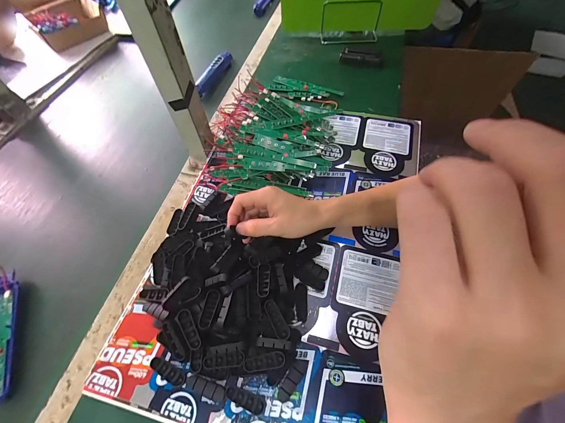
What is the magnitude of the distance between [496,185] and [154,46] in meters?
0.397

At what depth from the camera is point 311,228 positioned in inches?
13.82

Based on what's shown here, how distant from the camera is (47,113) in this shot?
655mm

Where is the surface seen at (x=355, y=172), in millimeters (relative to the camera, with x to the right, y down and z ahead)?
(131, -70, 466)

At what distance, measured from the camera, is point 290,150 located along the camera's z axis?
0.450 metres

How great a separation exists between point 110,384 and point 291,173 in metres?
0.374

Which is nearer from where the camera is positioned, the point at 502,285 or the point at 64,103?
the point at 502,285

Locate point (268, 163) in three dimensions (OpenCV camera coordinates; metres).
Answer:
(-0.024, -0.080, 0.439)

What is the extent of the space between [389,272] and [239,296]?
21.2 cm

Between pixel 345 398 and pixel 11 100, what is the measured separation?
0.847 m

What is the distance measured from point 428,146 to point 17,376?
1139mm

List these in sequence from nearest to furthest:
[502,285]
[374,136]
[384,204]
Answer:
[502,285] < [384,204] < [374,136]

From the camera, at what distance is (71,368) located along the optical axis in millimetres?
337

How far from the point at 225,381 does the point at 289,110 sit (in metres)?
0.444

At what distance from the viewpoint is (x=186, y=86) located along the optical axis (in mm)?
391

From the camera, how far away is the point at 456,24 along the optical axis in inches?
53.31

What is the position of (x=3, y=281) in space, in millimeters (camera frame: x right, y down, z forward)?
(-411, 104, 384)

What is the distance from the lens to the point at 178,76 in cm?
37.2

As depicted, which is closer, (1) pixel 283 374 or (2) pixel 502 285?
(2) pixel 502 285

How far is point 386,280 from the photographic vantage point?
0.367 metres

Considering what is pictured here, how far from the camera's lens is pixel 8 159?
0.530 meters

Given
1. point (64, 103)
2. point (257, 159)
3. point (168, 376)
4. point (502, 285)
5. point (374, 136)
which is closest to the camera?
point (502, 285)
